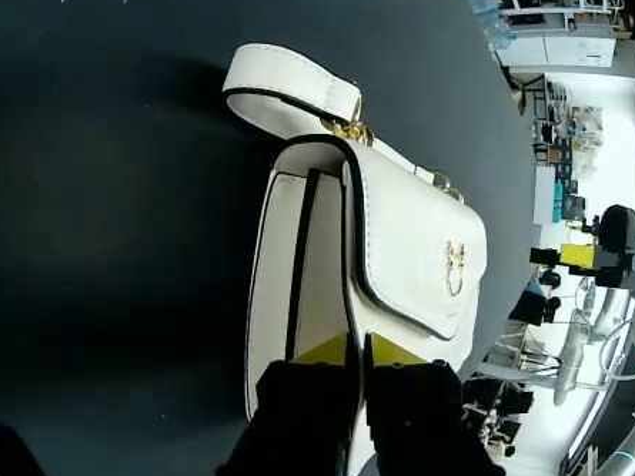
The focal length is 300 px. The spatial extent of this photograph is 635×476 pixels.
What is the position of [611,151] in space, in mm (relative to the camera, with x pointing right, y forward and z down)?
(4956, 3143, -1475)

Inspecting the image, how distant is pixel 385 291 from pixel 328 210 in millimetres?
39

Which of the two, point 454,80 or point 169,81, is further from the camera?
point 454,80

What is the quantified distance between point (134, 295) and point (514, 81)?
584.1cm

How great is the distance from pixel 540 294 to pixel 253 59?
4496 mm

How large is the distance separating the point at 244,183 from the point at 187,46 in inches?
2.59

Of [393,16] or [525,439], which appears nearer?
[393,16]

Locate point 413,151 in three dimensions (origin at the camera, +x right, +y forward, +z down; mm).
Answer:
(77, 232, -71)

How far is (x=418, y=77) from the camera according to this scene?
8.87 inches

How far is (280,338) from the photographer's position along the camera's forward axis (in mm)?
131

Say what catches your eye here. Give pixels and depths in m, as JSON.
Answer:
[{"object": "white leather handbag", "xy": [403, 248], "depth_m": 0.126}, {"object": "gold clasp", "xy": [453, 262], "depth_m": 0.165}]

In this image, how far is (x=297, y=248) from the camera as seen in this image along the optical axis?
0.125 m

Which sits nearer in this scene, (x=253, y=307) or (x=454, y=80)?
(x=253, y=307)

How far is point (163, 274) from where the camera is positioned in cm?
10.8

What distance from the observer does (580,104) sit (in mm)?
3475

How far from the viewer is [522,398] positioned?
1.851 metres

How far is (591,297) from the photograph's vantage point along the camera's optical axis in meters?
1.617

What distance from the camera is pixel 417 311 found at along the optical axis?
0.432ft
